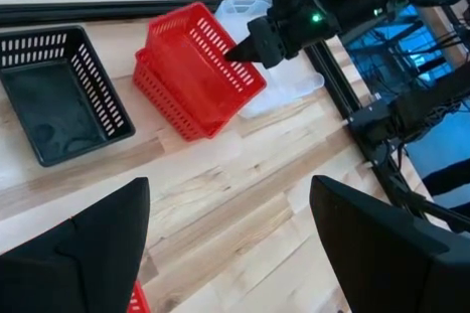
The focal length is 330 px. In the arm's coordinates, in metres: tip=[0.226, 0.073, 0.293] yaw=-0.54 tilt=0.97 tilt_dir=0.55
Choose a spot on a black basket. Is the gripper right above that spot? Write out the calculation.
Black basket: pixel (66, 103)
Where the gripper would land: (47, 265)
Offset right in the image ≈ -0.015 m, after correcting for the viewing angle (in raw pixels, the point is right of the landing spot)
Offset up in the image ≈ 0.192 m
Image right, in the arm's axes = (cos(yaw), sin(yaw)) = (cos(-0.54), sin(-0.54)) = (0.858, -0.514)
Image up, in the arm's axes = (-sin(yaw), cos(yaw)) = (0.514, 0.858)
Move = offset right × image right + offset up × image up = -0.015 × (0.858, -0.514) + 0.192 × (0.514, 0.858) = (0.086, 0.172) m
New position = tip + move = (0.226, 0.073) + (0.086, 0.172) = (0.312, 0.245) m
Distance to move = √(0.086² + 0.172²) = 0.192 m
Lined up (within 0.02 m)? 0.192 ≥ 0.02, so no
